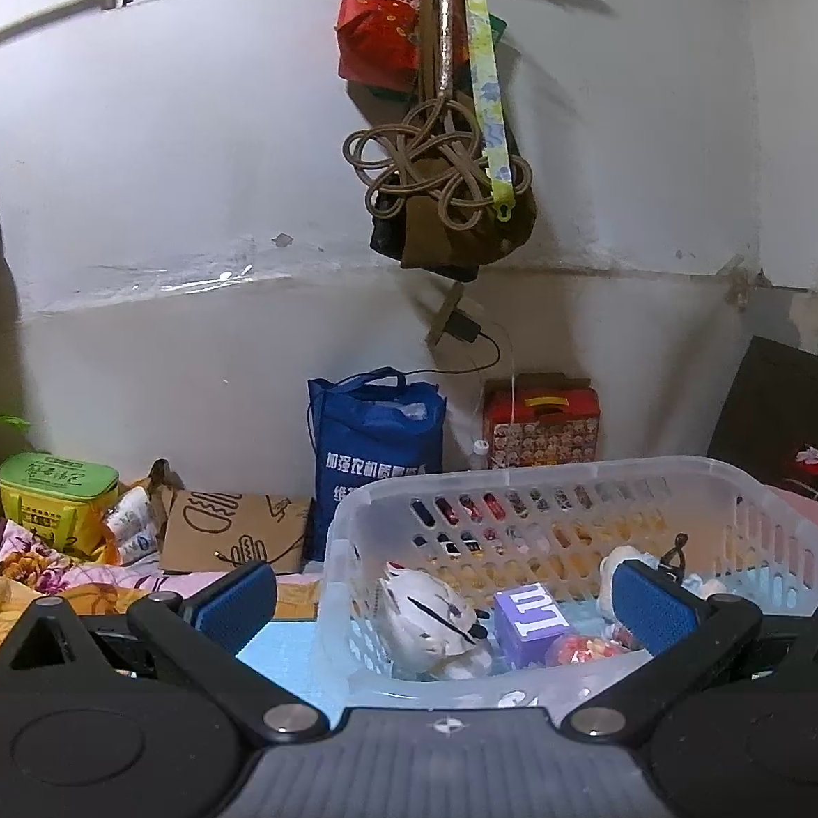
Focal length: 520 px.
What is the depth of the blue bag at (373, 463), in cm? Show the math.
True size ≈ 23.5 cm
Edge pixels: (314, 463), (441, 465)
Apparent size = √((441 − 314)² + (465 − 463)²) = 127 px
Distance = focal length × true size ÷ apparent size = 520 × 23.5 ÷ 127 = 96.2 cm
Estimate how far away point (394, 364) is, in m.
1.01
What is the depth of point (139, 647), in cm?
8.0
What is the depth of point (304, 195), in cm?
85.9
